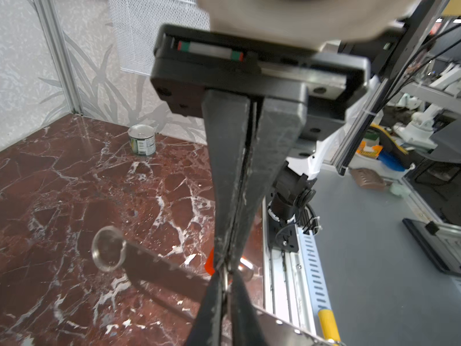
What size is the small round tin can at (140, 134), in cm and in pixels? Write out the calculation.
Physical size ≈ 9.2 cm
Opposite edges: (140, 124), (142, 155)
Size in the image = √((142 - 140)² + (155 - 124)²) = 31 px
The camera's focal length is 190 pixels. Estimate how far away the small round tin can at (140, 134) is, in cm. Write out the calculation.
Distance from the camera = focal length × physical size / size in the image = 190 × 9.2 / 31 = 56.4 cm
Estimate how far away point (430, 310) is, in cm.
40.2
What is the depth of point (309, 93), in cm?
9.8
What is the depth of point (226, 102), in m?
0.083
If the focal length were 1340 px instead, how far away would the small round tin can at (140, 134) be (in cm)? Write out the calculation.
Distance from the camera = focal length × physical size / size in the image = 1340 × 9.2 / 31 = 397.7 cm
